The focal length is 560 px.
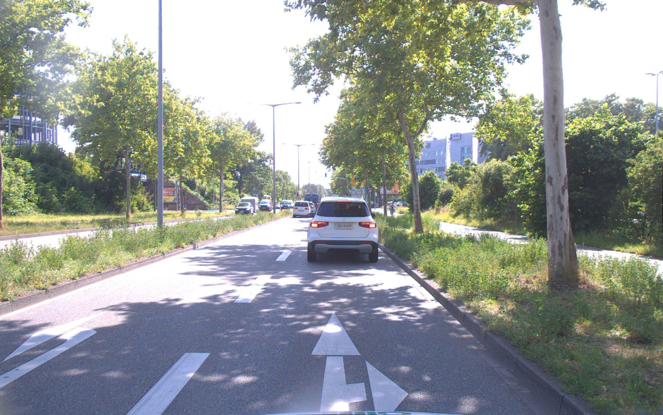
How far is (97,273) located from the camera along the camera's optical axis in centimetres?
1049

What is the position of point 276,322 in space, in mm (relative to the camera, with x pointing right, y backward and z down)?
(-769, -7114, 1432)

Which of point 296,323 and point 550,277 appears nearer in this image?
point 296,323

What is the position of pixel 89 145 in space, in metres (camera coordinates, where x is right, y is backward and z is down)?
(-16.94, -38.25, -3.86)

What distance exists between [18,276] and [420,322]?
20.1 ft

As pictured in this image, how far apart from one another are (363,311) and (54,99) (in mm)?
18595

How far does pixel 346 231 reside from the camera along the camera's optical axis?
13.6m

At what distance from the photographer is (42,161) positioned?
5764 cm

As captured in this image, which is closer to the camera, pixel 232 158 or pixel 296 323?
pixel 296 323

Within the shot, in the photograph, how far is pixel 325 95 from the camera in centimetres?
2472

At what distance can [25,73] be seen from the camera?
24.0m

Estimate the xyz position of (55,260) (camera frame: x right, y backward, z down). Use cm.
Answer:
(-507, -1005, 97)

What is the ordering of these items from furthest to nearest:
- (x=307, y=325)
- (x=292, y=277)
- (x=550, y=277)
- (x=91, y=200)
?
(x=91, y=200) > (x=292, y=277) > (x=550, y=277) > (x=307, y=325)

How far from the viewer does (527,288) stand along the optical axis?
897cm

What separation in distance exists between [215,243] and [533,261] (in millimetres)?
12401

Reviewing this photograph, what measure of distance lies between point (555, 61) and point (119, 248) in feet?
35.4

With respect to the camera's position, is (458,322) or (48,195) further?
(48,195)

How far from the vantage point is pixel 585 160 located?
78.4ft

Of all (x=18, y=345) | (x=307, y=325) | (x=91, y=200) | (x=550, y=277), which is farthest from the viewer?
(x=91, y=200)

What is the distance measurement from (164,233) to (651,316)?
12.6m

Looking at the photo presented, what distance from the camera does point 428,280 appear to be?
998 centimetres

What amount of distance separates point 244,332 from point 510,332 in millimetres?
3029

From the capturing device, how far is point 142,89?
1468 inches
